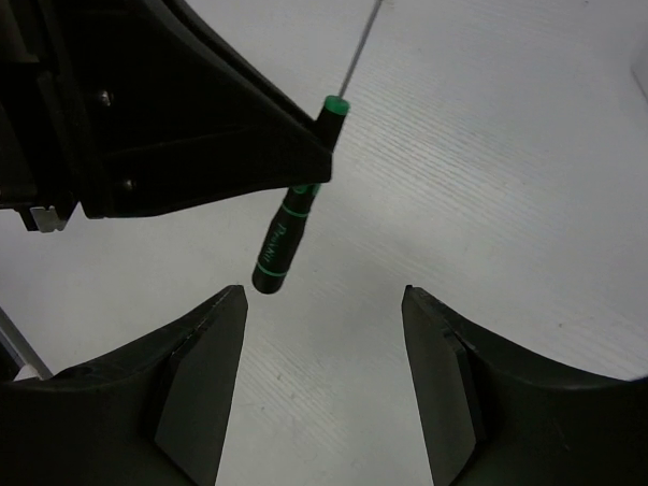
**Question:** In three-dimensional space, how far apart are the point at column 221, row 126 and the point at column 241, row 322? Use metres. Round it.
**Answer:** 0.07 m

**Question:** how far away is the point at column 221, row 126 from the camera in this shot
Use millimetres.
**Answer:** 138 mm

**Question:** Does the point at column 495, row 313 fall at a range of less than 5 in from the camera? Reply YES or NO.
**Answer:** NO

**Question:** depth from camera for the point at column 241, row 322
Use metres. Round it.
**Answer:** 0.14 m

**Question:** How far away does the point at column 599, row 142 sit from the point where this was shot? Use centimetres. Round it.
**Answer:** 26 cm

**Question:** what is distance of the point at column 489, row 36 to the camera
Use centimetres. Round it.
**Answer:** 29 cm

